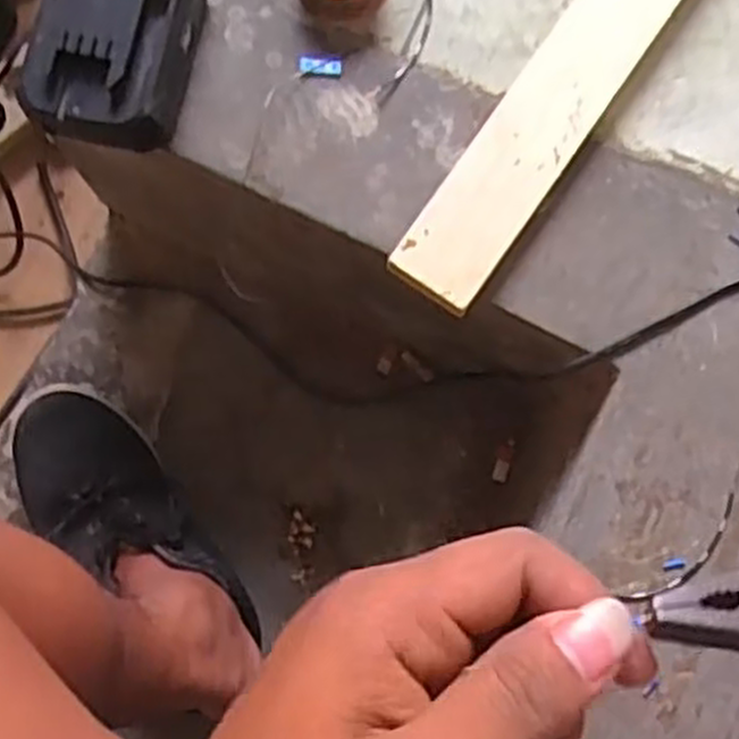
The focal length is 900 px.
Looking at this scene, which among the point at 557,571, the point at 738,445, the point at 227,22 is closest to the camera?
the point at 557,571

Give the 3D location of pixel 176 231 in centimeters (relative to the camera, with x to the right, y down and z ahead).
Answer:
(-15.7, -11.3, 73.2)

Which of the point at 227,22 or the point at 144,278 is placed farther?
the point at 144,278

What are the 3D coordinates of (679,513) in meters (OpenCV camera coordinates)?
(0.165, 0.077, 0.478)

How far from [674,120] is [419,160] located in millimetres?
151

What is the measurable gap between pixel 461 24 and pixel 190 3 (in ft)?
0.517

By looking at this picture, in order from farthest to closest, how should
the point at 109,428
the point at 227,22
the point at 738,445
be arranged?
the point at 109,428 > the point at 227,22 > the point at 738,445

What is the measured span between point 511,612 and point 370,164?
0.358 m

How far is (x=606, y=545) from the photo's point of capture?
0.475 meters

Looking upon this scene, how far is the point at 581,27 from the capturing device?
509 mm

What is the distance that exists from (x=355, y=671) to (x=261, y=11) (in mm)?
443

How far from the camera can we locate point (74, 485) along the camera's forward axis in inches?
26.33

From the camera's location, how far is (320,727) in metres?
0.185

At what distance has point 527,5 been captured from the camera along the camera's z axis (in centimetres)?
53.5

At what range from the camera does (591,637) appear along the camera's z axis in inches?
7.70

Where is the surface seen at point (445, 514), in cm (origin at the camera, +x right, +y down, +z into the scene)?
(6.0, 11.4, 70.7)

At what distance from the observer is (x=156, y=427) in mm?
721

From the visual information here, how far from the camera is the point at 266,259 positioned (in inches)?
28.71

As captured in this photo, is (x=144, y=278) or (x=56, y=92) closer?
(x=56, y=92)

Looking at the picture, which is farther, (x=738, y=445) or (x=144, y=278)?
(x=144, y=278)

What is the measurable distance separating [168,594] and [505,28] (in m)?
0.420

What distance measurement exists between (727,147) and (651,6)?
0.092 metres

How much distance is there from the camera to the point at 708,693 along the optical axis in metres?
0.461
